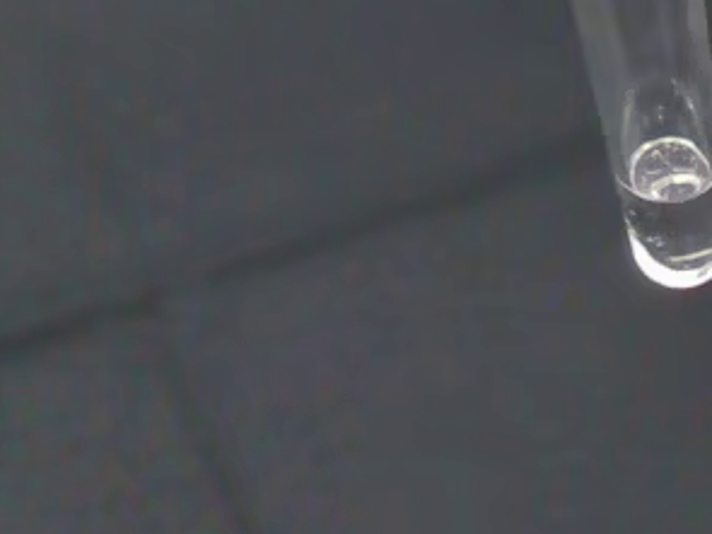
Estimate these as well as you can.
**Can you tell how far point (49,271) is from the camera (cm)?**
About 56.1 cm.

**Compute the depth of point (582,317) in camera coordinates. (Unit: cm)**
53.0 cm or so.

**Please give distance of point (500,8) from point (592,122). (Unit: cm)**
About 8.6 cm, straight-line.

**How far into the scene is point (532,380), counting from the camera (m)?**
Approximately 0.512 m.

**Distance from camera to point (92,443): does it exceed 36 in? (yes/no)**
No.

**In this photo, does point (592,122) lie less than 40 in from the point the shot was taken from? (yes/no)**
Yes.

